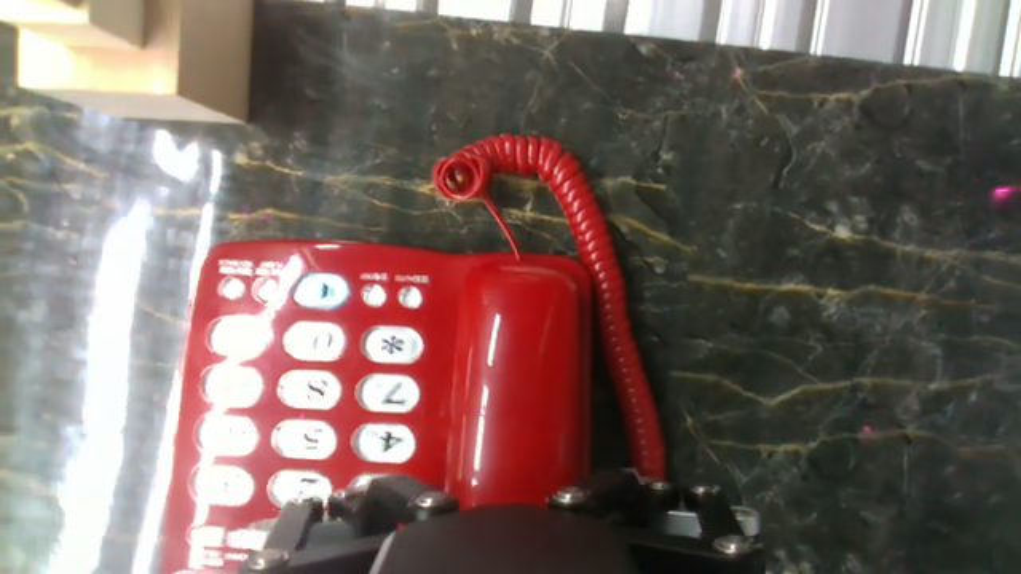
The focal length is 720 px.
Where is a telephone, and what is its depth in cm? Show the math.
Location: (388, 359)
Opposite edges: (182, 392), (622, 298)
Apparent size = √((622 - 182)² + (392 - 298)²) = 450 px
Real size ≈ 17.8 cm
Distance = focal length · real size / apparent size = 720 · 17.8 / 450 = 28.5 cm
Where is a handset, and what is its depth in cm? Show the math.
Location: (522, 348)
Opposite edges: (453, 380), (588, 383)
Apparent size = √((588 - 453)² + (383 - 380)²) = 135 px
Real size ≈ 5.2 cm
Distance = focal length · real size / apparent size = 720 · 5.2 / 135 = 27.7 cm
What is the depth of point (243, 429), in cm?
27.6
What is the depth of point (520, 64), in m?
0.306
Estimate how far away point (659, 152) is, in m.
0.304
